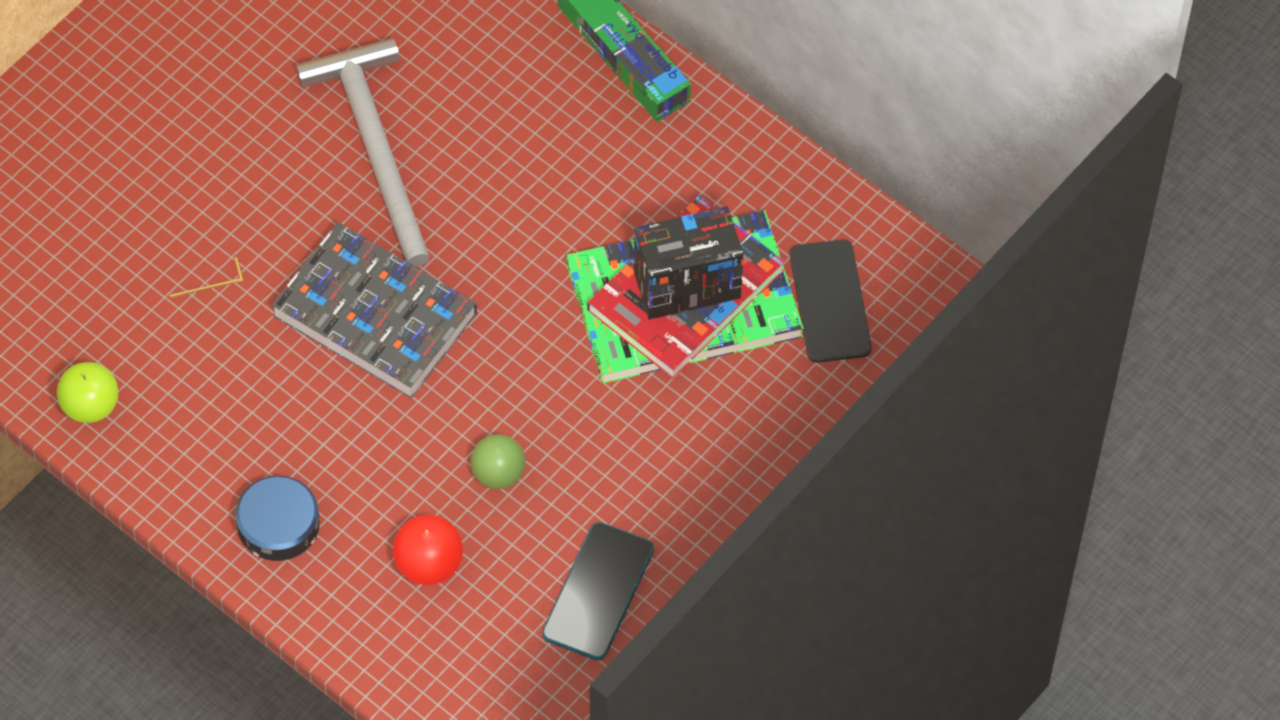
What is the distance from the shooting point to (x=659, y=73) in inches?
191.15

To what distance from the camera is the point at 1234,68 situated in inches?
232.89

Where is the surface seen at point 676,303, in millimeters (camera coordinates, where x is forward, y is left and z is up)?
(4695, -38, 59)

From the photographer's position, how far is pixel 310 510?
4603mm

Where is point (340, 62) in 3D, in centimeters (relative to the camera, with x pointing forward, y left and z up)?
(487.2, 32.5, 32.3)

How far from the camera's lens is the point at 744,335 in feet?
15.502

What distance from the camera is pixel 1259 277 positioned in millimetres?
5765

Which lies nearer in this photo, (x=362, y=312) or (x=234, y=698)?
(x=362, y=312)

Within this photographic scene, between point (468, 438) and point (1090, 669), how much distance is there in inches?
44.63

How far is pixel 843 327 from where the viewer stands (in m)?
4.743

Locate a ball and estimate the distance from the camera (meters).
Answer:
(498,461), 4.612 meters

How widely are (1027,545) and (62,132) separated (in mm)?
1144

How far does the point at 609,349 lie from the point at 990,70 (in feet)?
1.783

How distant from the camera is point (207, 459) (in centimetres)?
466.9

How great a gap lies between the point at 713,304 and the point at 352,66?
49.2 centimetres

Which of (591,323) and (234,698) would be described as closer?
(591,323)

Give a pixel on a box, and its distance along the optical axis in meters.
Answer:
(688, 262), 4.635 meters

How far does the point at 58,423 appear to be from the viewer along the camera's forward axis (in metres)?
4.687
